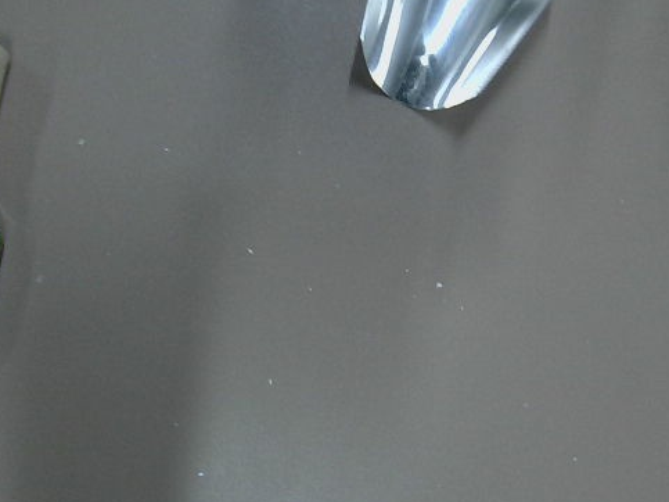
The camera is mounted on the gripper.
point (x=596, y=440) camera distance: 13.8 inches
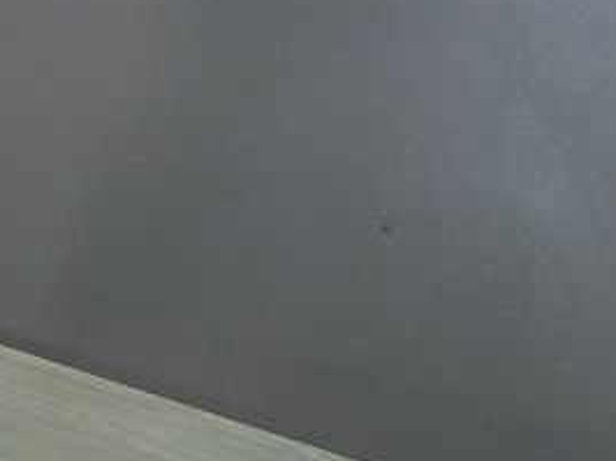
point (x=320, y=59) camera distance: 16.7 inches
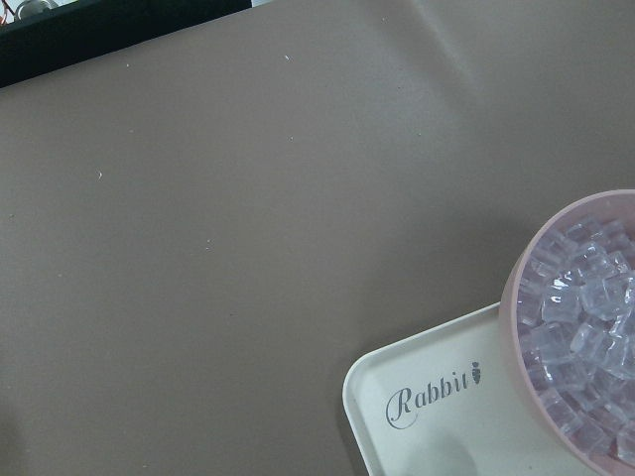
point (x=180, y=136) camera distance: 17.4 inches
